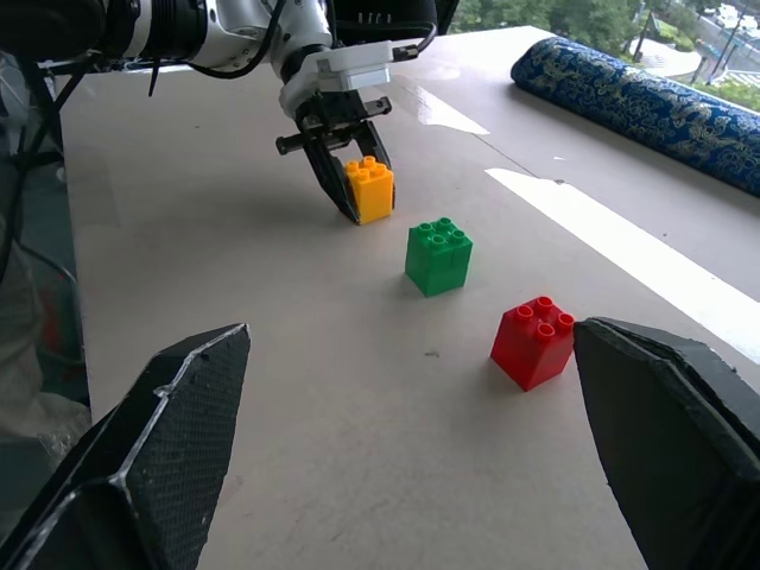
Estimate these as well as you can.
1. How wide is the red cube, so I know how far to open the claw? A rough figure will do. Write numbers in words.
forty-seven millimetres
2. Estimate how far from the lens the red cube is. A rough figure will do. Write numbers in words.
two hundred forty-five millimetres
